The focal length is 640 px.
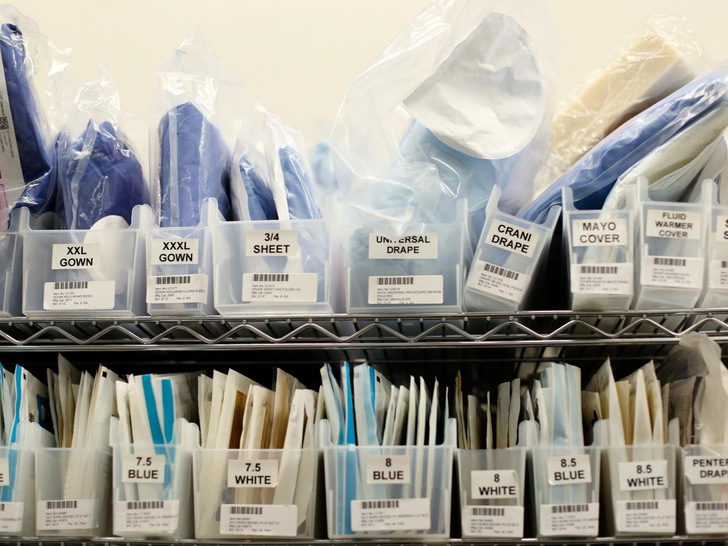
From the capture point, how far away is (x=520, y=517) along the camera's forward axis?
2.76 ft

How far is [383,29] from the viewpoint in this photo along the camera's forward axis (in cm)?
162

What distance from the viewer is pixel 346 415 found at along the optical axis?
0.89 m

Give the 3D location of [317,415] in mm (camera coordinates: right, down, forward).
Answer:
(-67, 205, 920)

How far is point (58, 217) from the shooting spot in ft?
3.50

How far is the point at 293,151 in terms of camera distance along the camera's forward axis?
103cm

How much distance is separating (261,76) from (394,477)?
3.68 ft

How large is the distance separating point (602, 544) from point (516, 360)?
0.37 meters

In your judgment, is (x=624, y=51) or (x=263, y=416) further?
(x=624, y=51)

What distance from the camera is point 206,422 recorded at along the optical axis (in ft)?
3.14

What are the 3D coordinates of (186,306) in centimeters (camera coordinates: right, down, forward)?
(-26, 5, 92)

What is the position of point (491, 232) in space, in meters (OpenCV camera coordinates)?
(0.18, -0.06, 0.90)

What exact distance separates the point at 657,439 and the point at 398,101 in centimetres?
60

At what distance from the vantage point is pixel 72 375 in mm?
1026

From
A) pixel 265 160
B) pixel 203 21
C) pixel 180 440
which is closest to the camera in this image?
pixel 180 440

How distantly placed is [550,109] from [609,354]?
44 centimetres

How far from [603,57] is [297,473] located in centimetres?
126

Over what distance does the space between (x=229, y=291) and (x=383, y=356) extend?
36 centimetres

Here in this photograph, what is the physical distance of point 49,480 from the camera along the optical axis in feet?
2.98

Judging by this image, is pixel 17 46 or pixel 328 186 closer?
pixel 17 46

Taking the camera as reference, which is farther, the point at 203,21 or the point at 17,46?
the point at 203,21

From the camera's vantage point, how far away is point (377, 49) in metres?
1.61

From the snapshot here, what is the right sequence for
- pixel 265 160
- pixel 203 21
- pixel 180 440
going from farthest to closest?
pixel 203 21, pixel 265 160, pixel 180 440
